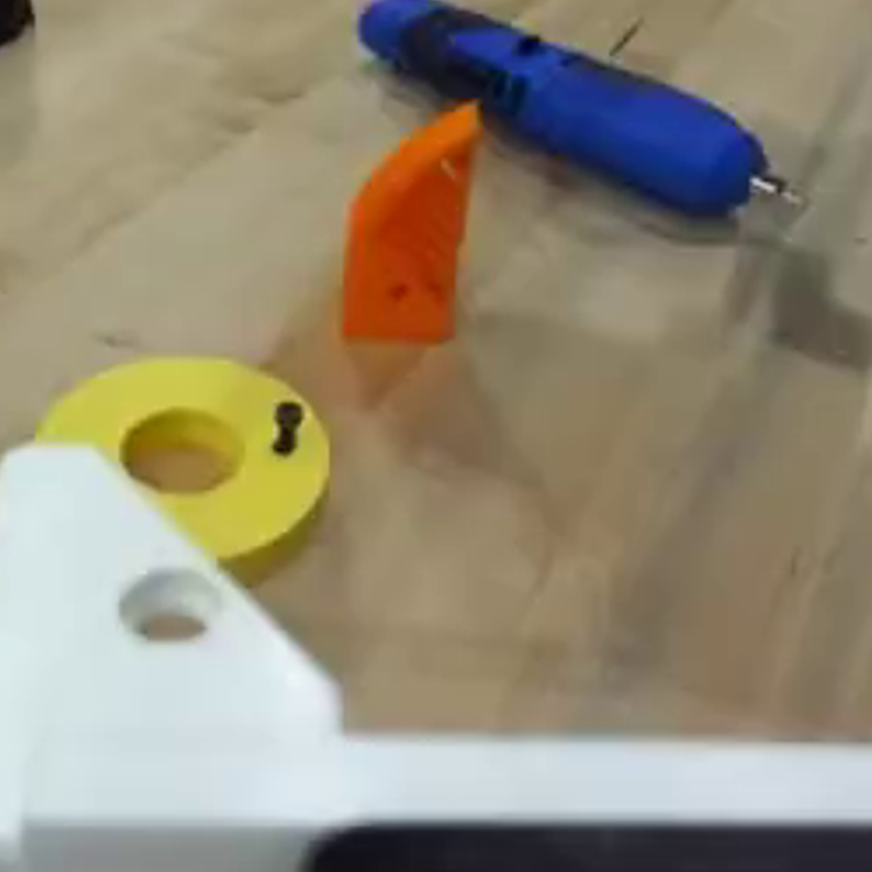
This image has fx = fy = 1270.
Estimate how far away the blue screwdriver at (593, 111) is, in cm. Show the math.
Real size ≈ 21.6 cm
Edges: (369, 9), (792, 202)
Size in pixels = sqrt((792 - 369)^2 + (202 - 9)^2) = 465 px
Distance = focal length * real size / size in pixels = 1270 * 21.6 / 465 = 59.0 cm
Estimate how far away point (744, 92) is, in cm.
64.4
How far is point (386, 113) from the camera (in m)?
0.60
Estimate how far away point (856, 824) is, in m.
0.10
